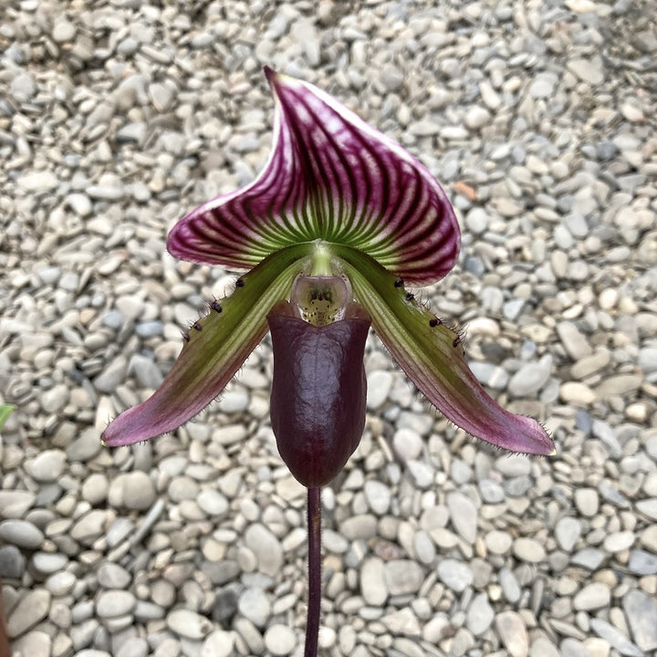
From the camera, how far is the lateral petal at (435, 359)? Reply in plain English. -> The z-distance from the camera to the lateral petal at (435, 359) is 9.2in.
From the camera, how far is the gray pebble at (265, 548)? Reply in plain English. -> The z-distance from the camera to the gray pebble at (265, 548) is 12.9in.
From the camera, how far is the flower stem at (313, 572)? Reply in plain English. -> The z-distance from the camera to the flower stem at (313, 572) is 9.2in.
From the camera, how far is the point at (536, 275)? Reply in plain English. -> The z-distance from the camera to the point at (536, 275) is 15.5in.
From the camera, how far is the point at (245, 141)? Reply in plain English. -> The z-distance from the camera to the point at (245, 141) is 17.0in.
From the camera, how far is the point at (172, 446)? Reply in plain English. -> The z-distance from the camera to the point at (172, 446) is 13.7in.
